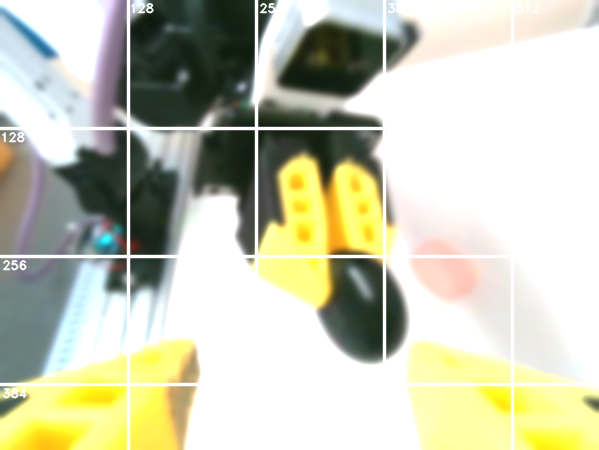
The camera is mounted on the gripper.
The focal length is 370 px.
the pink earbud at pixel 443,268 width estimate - 6.0 cm
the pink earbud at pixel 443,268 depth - 35.2 cm
